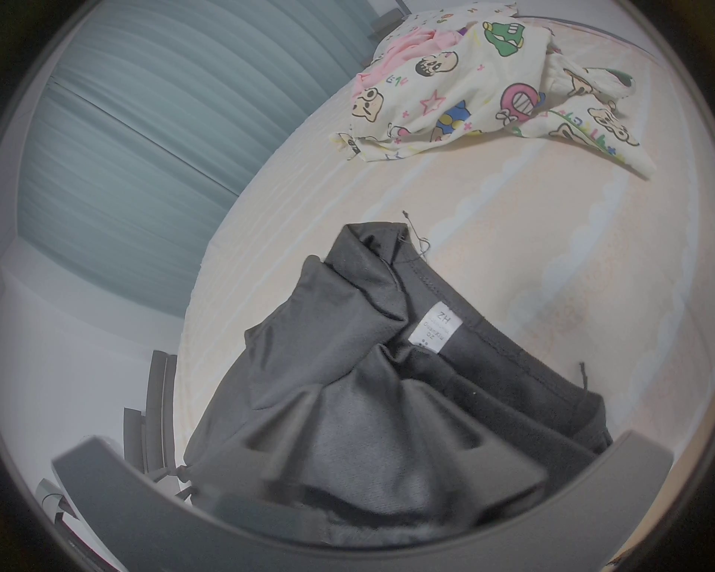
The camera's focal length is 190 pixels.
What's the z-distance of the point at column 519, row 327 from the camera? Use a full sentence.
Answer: The depth of the point at column 519, row 327 is 8.3 cm.
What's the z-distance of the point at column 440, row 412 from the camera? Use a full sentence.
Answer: The depth of the point at column 440, row 412 is 4.9 cm.
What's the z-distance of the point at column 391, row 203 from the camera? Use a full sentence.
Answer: The depth of the point at column 391, row 203 is 17.5 cm.
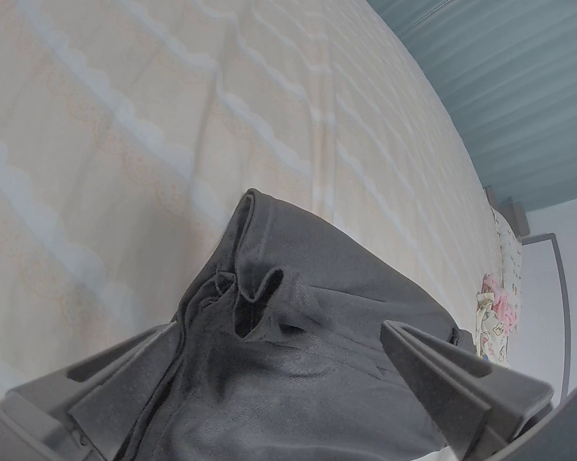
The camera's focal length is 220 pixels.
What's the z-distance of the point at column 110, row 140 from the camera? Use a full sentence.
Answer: The depth of the point at column 110, row 140 is 9.6 cm.
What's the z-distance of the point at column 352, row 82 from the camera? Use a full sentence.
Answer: The depth of the point at column 352, row 82 is 27.9 cm.
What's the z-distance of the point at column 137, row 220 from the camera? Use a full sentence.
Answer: The depth of the point at column 137, row 220 is 10.0 cm.
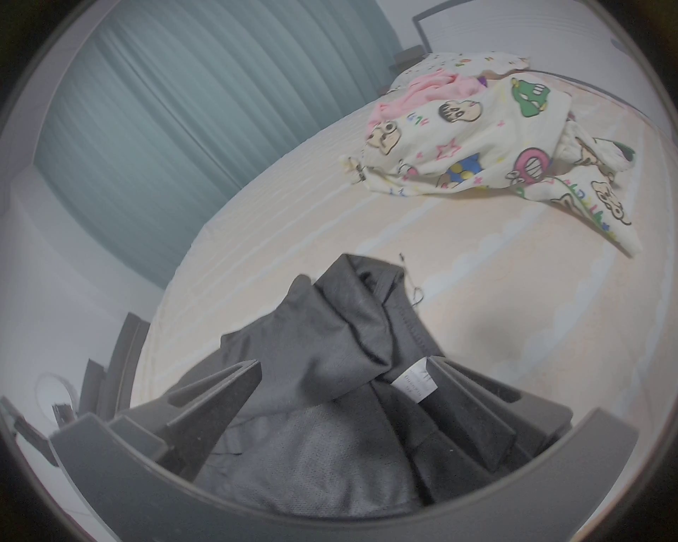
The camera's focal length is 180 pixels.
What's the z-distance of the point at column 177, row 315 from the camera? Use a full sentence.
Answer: The depth of the point at column 177, row 315 is 39.1 cm.
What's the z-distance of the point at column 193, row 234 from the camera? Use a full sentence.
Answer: The depth of the point at column 193, row 234 is 141.9 cm.
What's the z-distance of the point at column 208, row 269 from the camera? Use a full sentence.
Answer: The depth of the point at column 208, row 269 is 42.8 cm.
